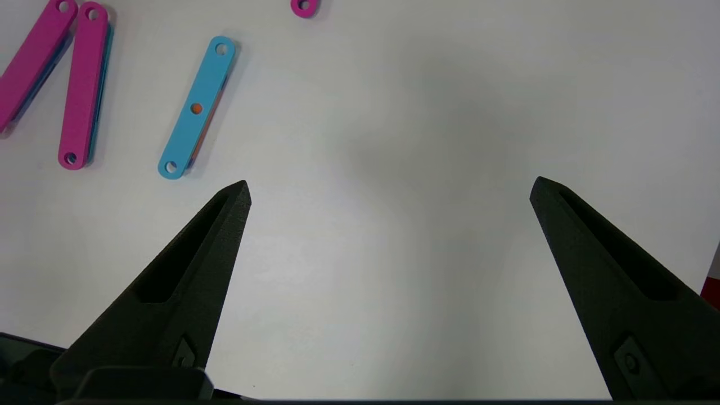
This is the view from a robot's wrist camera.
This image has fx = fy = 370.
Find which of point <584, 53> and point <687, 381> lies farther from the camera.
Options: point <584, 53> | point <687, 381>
point <584, 53>
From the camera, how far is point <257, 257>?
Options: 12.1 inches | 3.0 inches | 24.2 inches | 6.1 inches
12.1 inches
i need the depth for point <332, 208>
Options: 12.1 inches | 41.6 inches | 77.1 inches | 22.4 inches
12.1 inches
